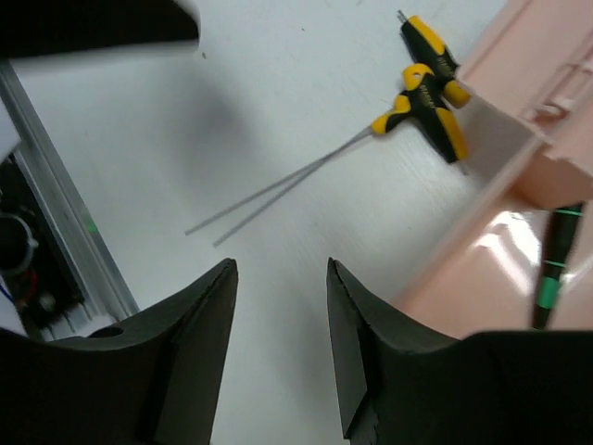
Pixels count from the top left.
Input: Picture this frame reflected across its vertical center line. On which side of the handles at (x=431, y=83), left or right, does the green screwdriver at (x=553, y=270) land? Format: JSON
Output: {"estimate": "left"}
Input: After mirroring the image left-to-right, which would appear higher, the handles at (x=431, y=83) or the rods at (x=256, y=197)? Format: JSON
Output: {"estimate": "the handles"}
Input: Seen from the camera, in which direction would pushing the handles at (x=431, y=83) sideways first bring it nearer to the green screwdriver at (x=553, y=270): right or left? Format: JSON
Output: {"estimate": "right"}
